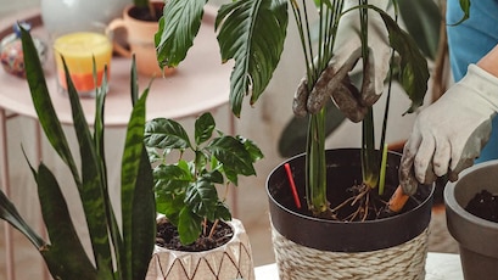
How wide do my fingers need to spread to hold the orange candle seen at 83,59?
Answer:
0.09 m
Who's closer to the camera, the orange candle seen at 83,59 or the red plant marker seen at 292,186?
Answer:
the red plant marker
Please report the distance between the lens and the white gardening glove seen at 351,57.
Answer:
2.10 m
